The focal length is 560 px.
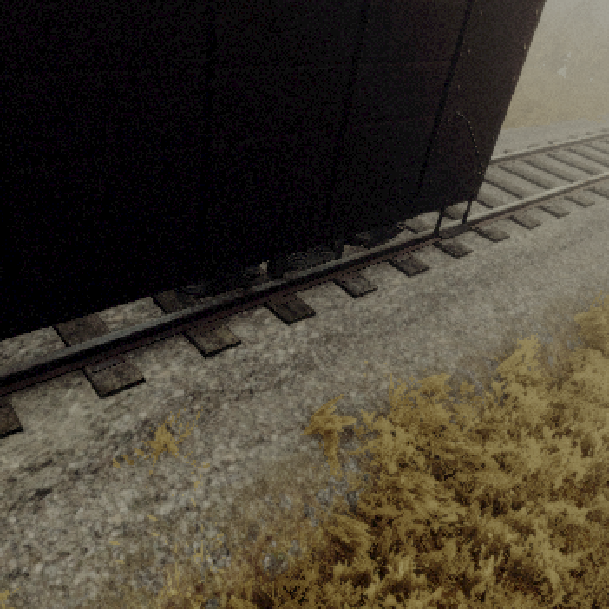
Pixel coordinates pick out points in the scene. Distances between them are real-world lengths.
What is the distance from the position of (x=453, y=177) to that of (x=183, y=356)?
3.56m

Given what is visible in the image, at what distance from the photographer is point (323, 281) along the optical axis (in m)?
6.76

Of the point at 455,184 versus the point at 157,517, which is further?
the point at 455,184

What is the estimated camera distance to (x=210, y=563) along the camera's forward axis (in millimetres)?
4153

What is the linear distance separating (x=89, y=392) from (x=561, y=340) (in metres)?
5.73

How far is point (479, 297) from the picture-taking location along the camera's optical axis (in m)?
7.44

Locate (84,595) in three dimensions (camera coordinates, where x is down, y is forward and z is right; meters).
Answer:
(1.91, 3.76, -1.45)

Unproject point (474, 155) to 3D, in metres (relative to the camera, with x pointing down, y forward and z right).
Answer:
(-1.72, 6.26, 1.95)

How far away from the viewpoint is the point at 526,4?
5.36 m

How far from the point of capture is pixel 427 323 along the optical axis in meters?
6.77

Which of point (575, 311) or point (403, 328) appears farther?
point (575, 311)

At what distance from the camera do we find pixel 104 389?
489cm

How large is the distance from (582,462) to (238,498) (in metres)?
3.20

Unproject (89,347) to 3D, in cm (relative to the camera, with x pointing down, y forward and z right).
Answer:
(38, 503, -192)

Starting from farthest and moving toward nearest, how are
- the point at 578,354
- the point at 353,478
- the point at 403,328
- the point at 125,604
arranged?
the point at 578,354
the point at 403,328
the point at 353,478
the point at 125,604

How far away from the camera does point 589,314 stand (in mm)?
7464

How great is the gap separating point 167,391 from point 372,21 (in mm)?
3550

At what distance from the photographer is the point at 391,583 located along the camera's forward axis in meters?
4.40

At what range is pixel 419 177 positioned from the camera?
5759mm

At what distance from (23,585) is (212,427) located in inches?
70.0

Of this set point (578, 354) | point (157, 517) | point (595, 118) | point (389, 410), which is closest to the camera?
point (157, 517)

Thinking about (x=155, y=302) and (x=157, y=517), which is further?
(x=155, y=302)
